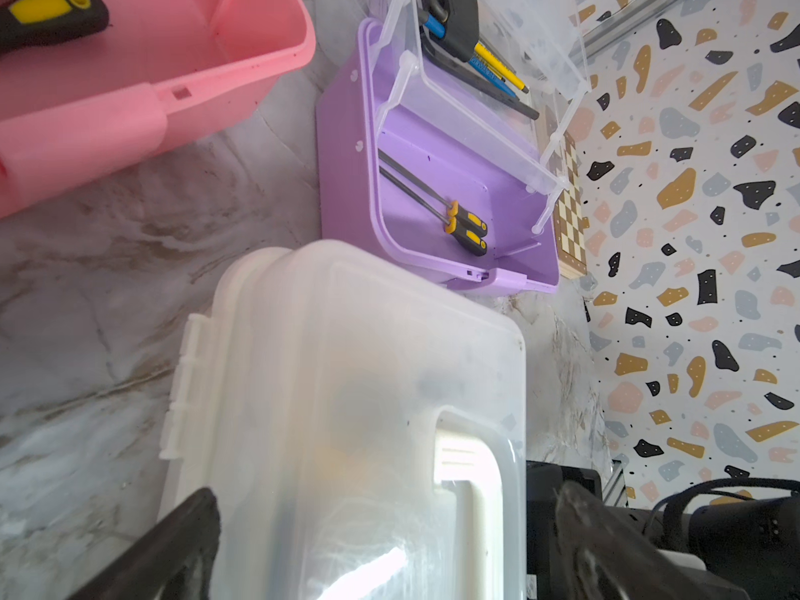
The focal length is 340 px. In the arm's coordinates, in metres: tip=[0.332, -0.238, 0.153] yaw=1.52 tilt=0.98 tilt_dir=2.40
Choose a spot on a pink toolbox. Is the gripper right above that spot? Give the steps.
Pink toolbox: at (25, 127)
Spot straight below the gripper: (224, 449)
Error right in the picture ≈ -0.089 m
Error up in the picture ≈ 0.099 m
Picture right, in the arm's axes = (cos(yaw), sin(yaw)) = (cos(1.52), sin(1.52)) = (0.051, 0.999)
Picture up, in the arm's axes = (-sin(yaw), cos(yaw)) = (-0.999, 0.051)
Move = error right × picture right + error up × picture up = -0.089 × (0.051, 0.999) + 0.099 × (-0.999, 0.051) = (-0.103, -0.084) m
Target = tip + move = (0.332, -0.238) + (-0.103, -0.084) = (0.229, -0.322) m
Length of the move = √((-0.103)² + (-0.084)²) = 0.133 m
Lined up (within 0.02 m)? 0.133 ≥ 0.02, so no
